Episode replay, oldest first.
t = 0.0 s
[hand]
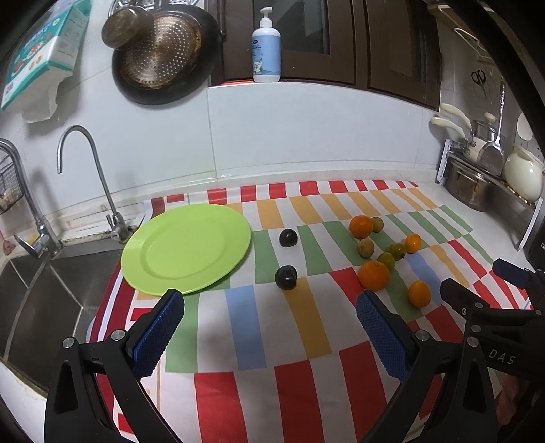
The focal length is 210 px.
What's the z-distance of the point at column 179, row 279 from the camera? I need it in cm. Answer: 25.7 centimetres.
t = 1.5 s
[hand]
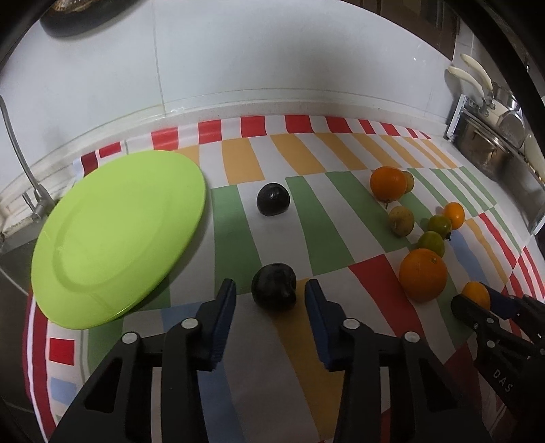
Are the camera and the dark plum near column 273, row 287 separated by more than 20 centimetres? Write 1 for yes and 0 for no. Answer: 0
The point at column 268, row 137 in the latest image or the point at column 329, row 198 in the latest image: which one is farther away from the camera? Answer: The point at column 268, row 137 in the latest image.
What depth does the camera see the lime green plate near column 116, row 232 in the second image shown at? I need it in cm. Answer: 15.8 centimetres.
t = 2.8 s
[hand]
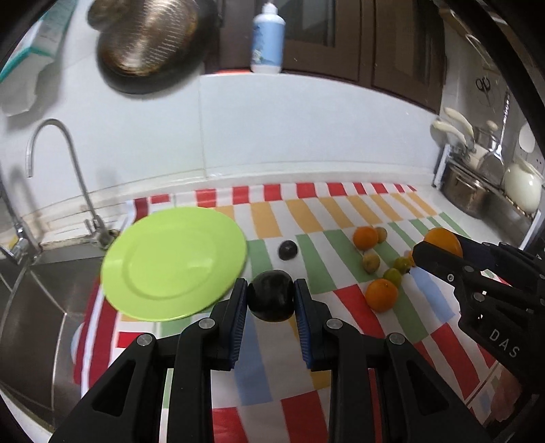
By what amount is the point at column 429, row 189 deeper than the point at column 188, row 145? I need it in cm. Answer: 18.0 centimetres.
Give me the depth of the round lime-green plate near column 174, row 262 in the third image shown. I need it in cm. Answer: 27.0 centimetres.
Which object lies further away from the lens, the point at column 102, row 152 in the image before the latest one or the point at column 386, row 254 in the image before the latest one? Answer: The point at column 102, row 152 in the image before the latest one.
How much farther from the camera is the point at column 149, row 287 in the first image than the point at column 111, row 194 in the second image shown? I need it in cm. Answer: 4.5 centimetres.
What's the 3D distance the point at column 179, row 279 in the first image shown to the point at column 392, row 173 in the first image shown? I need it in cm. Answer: 58.5 centimetres.
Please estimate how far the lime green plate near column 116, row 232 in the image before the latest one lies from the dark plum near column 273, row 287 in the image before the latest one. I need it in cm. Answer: 15.6 centimetres.
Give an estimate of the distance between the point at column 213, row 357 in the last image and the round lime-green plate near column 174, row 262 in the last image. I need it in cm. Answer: 23.8 centimetres.
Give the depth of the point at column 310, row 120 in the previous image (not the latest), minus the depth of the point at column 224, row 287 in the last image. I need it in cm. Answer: 8.2 centimetres.
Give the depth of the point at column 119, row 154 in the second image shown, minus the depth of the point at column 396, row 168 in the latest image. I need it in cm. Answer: -25.4 centimetres.
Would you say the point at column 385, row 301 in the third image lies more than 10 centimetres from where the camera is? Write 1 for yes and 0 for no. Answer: 1
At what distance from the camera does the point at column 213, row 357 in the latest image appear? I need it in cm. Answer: 6.1 centimetres.
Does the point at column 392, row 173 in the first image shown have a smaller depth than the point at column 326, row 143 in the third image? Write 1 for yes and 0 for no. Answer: 0
